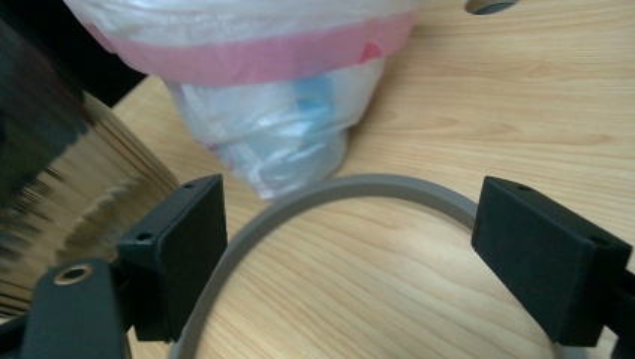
Camera distance of the point at (114, 181)?
Looks like 24.5 centimetres.
How far is the point at (186, 38) from where the picture was taken?
18.8 centimetres, roughly.
Find the depth of the point at (30, 275).
About 22.4 centimetres.
please estimate depth for the point at (322, 259)
21.2 centimetres from the camera.
Of the point at (400, 168) and the point at (568, 195), which has the smaller depth?
The nearer one is the point at (568, 195).
